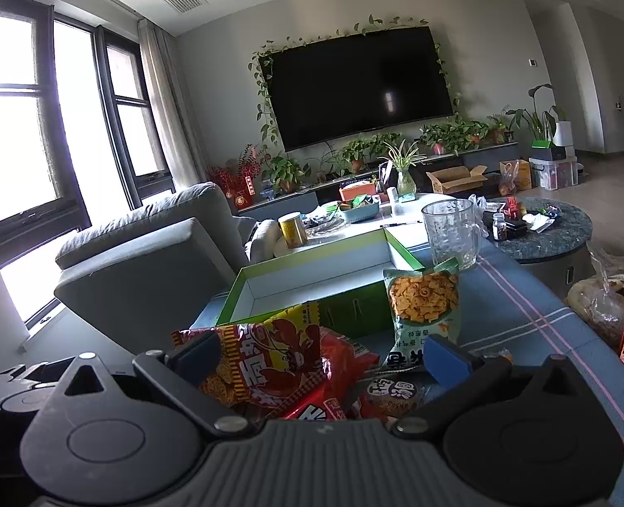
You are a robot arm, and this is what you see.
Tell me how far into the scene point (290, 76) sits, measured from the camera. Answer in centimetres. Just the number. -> 239.0
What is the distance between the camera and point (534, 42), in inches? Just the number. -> 85.4
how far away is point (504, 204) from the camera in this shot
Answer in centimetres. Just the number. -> 114.3
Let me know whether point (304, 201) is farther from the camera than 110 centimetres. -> yes
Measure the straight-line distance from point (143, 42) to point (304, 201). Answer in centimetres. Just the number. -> 208.0
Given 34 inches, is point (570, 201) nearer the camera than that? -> no
